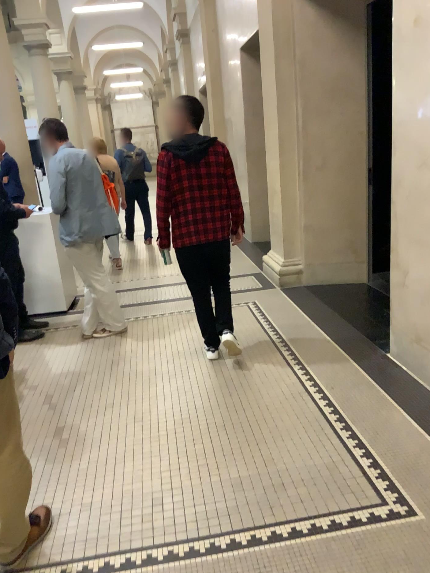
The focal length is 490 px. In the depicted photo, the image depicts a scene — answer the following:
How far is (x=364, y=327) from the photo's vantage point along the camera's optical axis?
12.6 feet

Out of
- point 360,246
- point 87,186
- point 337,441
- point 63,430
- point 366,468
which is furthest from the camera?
point 360,246

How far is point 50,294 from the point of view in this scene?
4739 millimetres

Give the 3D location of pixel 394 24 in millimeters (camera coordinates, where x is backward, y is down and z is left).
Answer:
(-2605, -1396, -954)

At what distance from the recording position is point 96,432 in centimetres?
270

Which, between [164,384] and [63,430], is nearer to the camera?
[63,430]

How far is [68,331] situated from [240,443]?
240cm

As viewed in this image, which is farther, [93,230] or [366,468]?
[93,230]

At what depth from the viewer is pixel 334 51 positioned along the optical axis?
438 cm

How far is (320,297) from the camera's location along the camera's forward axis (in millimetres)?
4600

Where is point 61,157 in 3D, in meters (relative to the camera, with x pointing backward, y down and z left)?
(-3.72, -0.98, 1.17)

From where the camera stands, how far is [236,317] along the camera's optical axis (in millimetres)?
4360

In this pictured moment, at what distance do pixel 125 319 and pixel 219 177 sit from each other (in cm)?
187

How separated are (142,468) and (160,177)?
174cm

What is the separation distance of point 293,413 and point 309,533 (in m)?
0.86

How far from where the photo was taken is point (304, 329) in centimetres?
392

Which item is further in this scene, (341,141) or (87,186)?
(341,141)

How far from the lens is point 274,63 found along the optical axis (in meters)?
4.59

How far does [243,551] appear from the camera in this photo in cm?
184

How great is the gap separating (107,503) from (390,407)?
1551mm

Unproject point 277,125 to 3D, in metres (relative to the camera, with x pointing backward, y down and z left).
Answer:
(-4.73, -1.56, -0.60)

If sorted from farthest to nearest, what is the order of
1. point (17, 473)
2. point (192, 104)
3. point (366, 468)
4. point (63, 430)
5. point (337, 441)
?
1. point (192, 104)
2. point (63, 430)
3. point (337, 441)
4. point (366, 468)
5. point (17, 473)

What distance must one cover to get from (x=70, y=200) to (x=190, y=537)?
262cm
